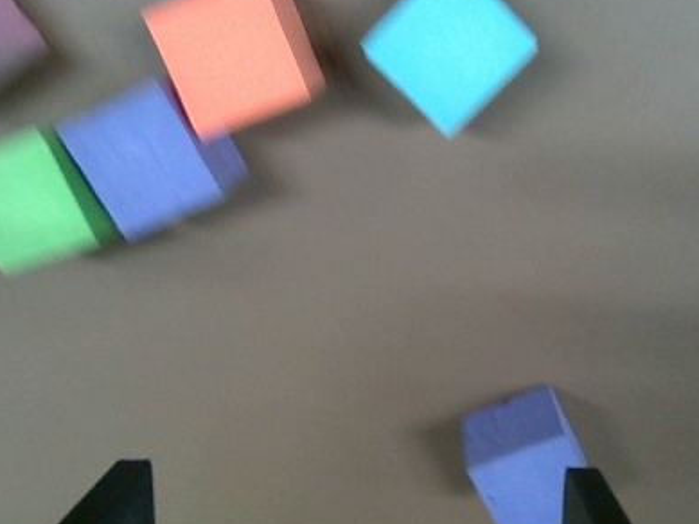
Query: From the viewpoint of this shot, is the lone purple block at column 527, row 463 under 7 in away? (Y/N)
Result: N
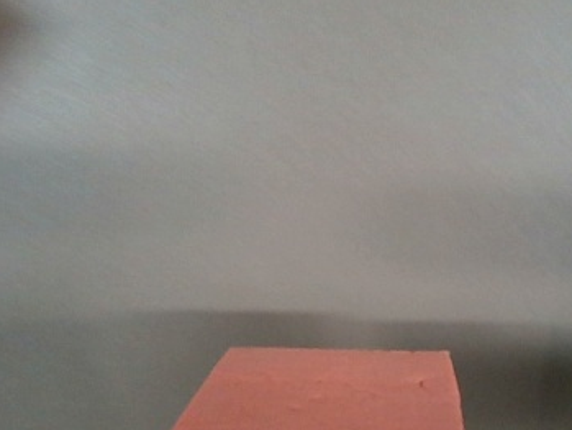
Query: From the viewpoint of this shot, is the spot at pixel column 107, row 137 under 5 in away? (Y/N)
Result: N
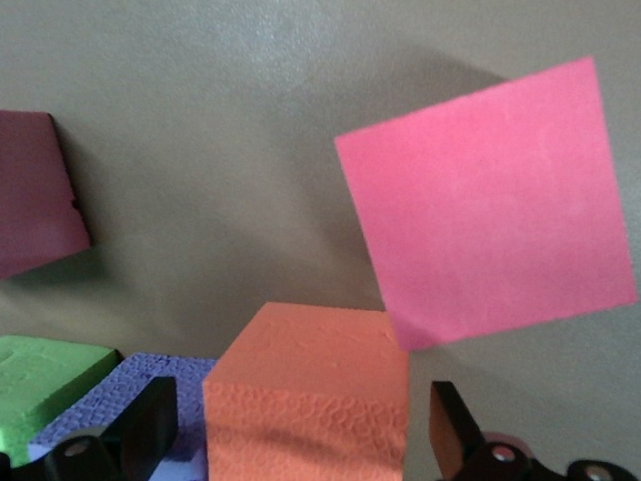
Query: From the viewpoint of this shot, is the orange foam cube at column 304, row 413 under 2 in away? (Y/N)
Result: N
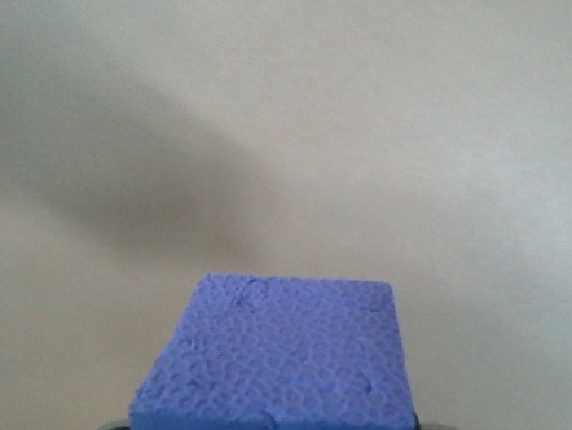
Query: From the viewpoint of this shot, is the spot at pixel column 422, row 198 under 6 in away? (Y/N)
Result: N
